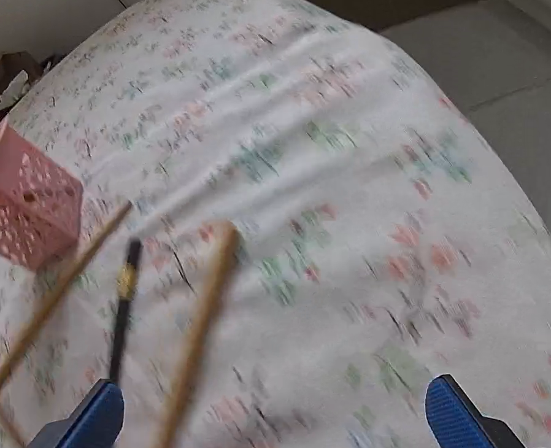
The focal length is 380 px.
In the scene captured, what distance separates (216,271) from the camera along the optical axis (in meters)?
0.20

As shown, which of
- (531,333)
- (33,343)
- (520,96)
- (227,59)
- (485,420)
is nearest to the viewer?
(485,420)

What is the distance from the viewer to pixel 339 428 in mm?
134

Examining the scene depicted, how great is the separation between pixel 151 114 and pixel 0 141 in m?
0.13

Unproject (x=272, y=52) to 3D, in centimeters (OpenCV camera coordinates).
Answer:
(-0.3, -13.9, 28.4)

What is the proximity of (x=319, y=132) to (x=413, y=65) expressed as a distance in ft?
0.26

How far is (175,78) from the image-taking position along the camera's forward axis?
330mm

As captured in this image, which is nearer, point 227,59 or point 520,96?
point 227,59

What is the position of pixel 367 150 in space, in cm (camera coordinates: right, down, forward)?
(4.8, -4.0, 19.6)

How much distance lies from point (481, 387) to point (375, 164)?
0.388 feet

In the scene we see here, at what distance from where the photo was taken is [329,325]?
15.9cm

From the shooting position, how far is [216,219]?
21.6 cm

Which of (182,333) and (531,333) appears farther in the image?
(182,333)

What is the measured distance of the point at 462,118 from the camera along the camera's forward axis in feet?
0.60

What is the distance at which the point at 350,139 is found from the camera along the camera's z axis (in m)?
0.20

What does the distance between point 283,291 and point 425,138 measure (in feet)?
0.35

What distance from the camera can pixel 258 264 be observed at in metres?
0.19

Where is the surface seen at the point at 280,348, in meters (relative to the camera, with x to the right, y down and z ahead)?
(0.002, 0.055, 0.162)

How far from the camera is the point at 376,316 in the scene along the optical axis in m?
0.15

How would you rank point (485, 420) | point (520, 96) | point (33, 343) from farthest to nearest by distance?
point (520, 96) > point (33, 343) > point (485, 420)

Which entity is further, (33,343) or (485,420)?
(33,343)

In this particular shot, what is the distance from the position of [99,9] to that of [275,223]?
971mm

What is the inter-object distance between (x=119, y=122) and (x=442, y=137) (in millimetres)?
285
